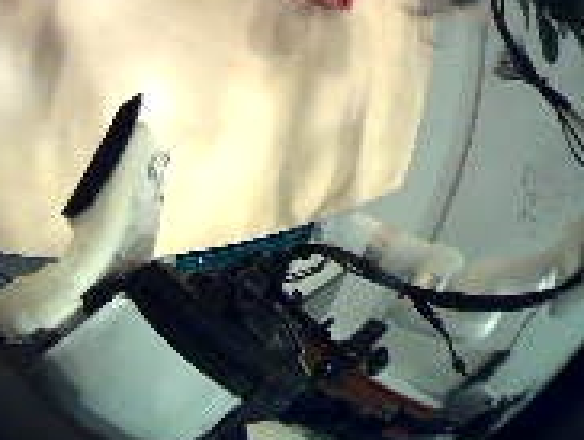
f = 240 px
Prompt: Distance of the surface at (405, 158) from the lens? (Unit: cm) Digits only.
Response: 76.7

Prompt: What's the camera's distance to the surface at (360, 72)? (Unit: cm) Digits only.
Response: 36.7

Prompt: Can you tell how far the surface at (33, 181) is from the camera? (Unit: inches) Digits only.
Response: 5.6

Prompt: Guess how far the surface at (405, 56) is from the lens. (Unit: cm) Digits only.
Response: 48.4

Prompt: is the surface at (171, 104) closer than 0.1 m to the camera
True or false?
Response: False.

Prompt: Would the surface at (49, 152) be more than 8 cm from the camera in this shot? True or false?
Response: True.

